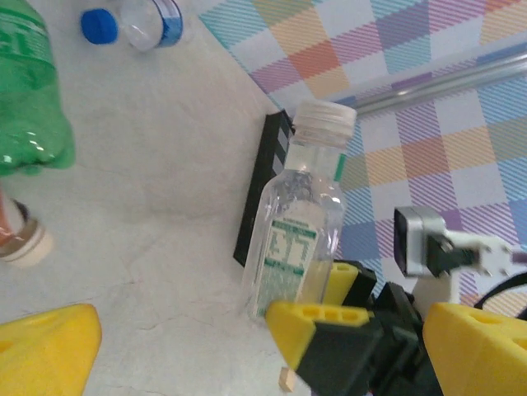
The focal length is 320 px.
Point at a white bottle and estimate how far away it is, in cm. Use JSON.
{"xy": [299, 220], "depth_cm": 20.2}
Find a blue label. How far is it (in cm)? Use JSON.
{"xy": [169, 11], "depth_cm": 35.9}
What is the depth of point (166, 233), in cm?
37.8
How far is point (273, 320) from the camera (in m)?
0.208
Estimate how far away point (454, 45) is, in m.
0.655
